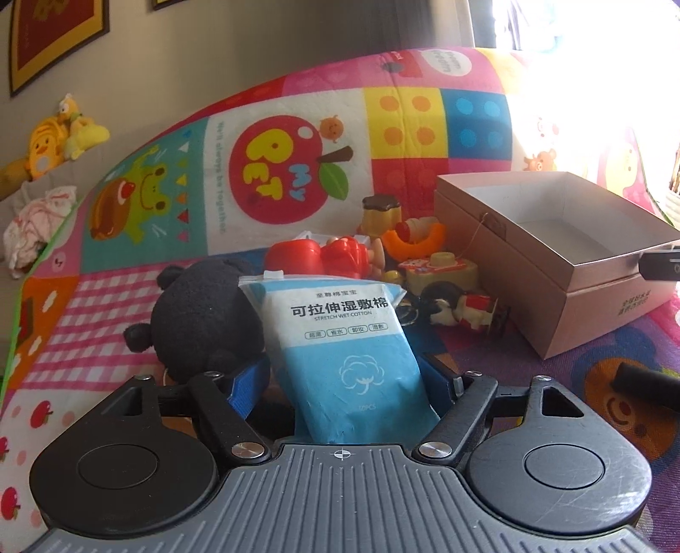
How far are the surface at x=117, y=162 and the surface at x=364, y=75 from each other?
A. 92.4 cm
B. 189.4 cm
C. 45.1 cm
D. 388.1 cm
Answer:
A.
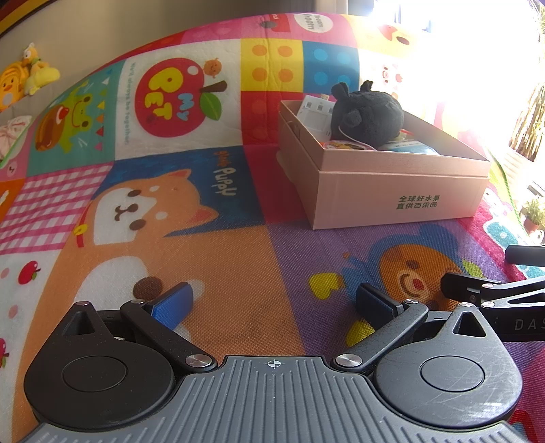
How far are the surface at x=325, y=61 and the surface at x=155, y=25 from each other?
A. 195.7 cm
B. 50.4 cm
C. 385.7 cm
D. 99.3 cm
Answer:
D.
